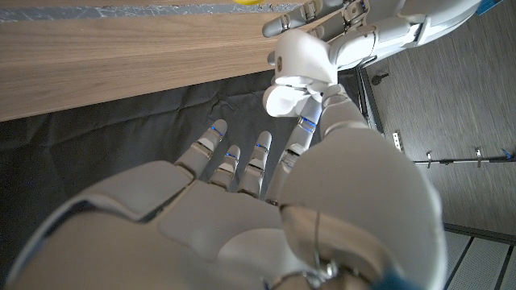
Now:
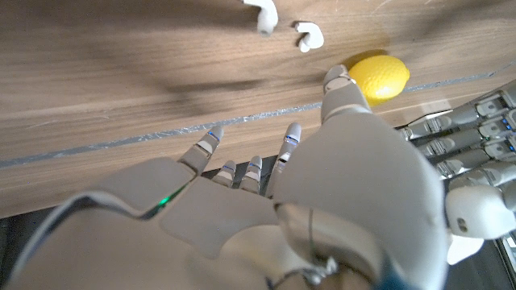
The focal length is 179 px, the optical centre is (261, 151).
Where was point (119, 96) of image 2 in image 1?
out of view
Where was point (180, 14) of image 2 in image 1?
out of view
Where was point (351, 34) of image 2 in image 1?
out of view
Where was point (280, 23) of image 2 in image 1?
out of view
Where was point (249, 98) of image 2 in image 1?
out of view
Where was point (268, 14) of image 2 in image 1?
out of view
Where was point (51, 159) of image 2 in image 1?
out of view
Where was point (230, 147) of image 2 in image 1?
[107, 64]
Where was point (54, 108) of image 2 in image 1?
out of view
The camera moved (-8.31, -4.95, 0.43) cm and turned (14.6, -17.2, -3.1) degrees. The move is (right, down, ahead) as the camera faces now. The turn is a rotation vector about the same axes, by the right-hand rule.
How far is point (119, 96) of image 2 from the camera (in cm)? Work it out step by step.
In image 1: out of view, so can't triangulate
Estimated depth ≈ 17.7 cm
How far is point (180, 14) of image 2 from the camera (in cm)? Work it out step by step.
In image 1: out of view, so can't triangulate
Estimated depth ≈ 12.6 cm
